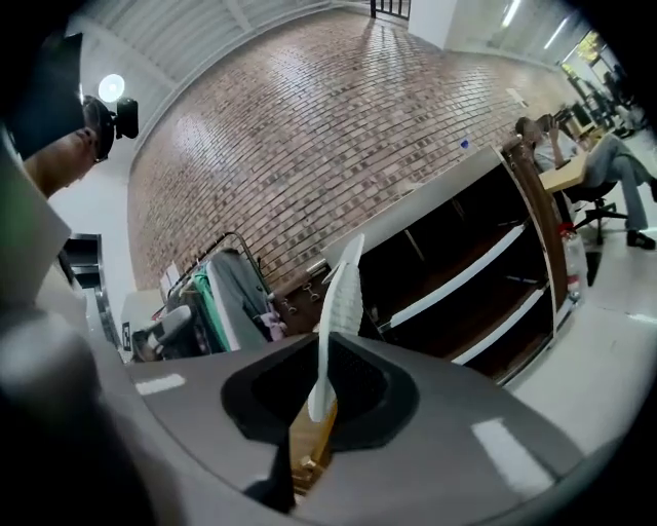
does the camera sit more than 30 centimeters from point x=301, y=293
yes

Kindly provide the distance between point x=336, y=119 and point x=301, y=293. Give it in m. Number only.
1.203

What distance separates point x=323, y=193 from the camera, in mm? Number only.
945

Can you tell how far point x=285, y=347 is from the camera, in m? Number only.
0.076

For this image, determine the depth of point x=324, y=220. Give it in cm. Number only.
94.8

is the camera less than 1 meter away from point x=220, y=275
yes

